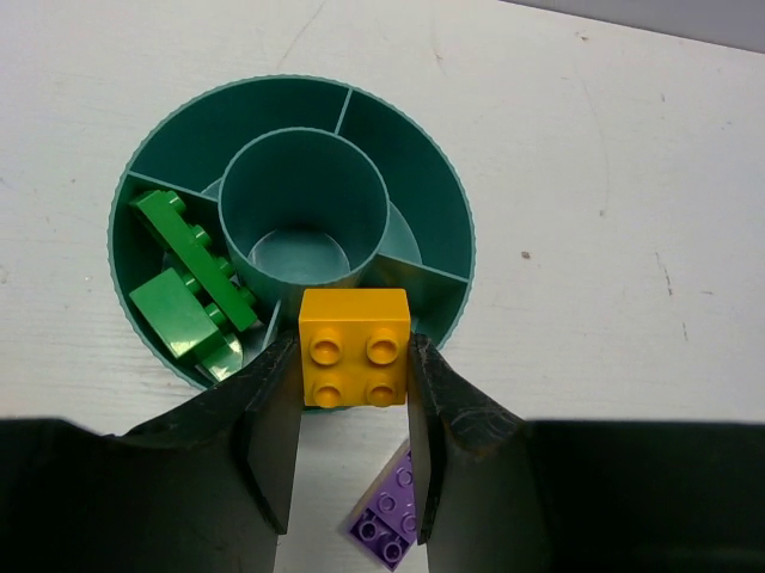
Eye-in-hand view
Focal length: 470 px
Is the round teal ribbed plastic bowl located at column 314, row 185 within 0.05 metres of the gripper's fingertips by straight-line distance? No
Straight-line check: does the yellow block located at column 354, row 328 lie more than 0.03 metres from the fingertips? No
